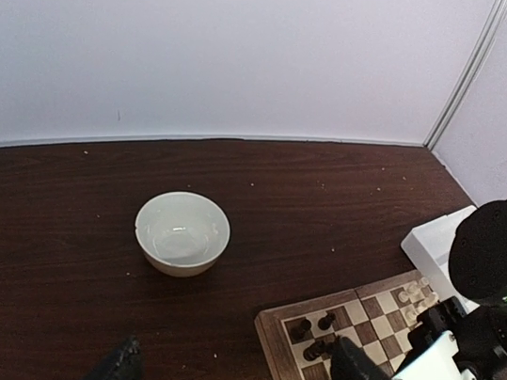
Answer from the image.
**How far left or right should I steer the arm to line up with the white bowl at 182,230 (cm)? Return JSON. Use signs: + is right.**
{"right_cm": -7.5}

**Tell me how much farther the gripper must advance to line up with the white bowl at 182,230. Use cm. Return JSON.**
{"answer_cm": 30.3}

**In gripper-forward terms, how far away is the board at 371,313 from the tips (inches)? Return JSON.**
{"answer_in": 8.4}

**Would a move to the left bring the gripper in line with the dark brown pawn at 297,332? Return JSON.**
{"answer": false}

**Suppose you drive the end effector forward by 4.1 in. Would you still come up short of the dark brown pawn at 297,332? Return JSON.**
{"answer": true}

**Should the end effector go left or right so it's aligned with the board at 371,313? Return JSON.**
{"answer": "right"}

